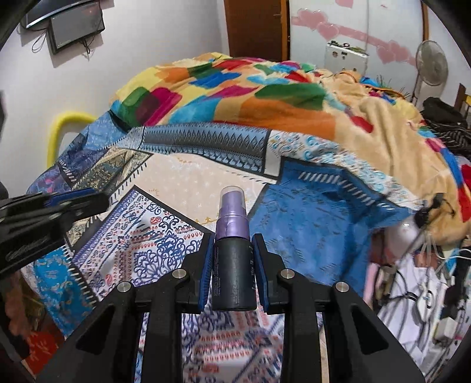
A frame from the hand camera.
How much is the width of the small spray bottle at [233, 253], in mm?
Probably around 22 millimeters.
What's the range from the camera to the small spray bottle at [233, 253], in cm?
Close to 9.3 centimeters.
